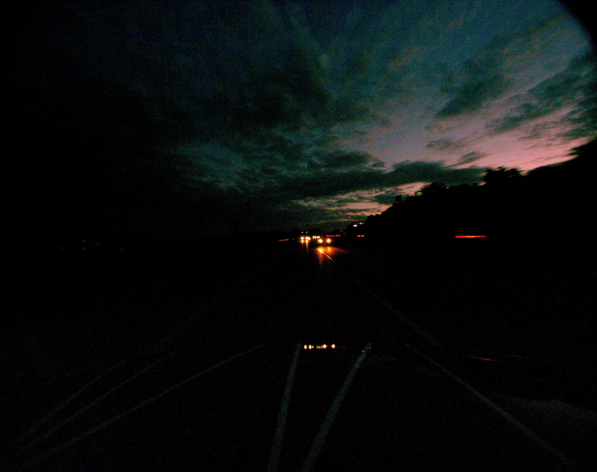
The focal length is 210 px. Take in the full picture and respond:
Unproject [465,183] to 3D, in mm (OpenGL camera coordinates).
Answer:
(42076, 13849, -53250)

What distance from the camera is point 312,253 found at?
64.6 feet

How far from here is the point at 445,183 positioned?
59.3 metres

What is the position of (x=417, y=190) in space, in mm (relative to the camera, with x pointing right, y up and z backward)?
(36389, 14762, -64701)

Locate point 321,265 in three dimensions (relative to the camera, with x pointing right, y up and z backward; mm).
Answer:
(1215, -1500, -11529)

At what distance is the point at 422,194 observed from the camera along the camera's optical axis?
61.3 metres

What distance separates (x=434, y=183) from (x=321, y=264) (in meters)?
65.7

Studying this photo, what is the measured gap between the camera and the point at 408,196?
255 ft

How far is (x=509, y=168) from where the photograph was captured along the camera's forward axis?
3886 centimetres

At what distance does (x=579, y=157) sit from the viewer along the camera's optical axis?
26228 mm

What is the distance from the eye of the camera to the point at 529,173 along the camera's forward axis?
1643 inches

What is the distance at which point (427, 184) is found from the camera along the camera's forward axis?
6197 centimetres

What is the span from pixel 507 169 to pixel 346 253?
45.1m

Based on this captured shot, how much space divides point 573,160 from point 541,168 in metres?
16.6

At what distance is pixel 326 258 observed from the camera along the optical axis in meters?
15.1
